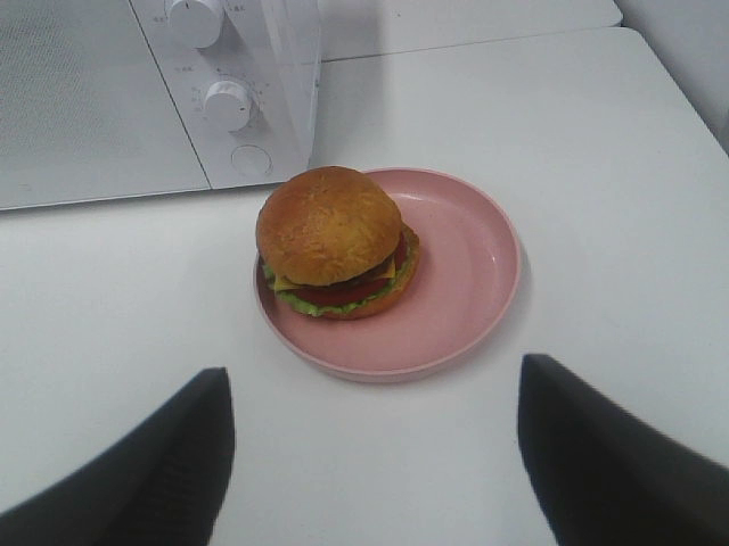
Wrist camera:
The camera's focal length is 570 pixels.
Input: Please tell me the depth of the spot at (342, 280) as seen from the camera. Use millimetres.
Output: Roughly 302 millimetres.
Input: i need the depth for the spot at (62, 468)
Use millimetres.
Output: Roughly 290 millimetres.
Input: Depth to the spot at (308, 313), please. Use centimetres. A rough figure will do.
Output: Roughly 32 centimetres.
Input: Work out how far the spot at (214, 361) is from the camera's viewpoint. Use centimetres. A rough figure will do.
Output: Roughly 32 centimetres.
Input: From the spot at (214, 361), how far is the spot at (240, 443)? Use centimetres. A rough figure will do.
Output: Roughly 5 centimetres.
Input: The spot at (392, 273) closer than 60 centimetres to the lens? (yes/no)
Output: Yes.
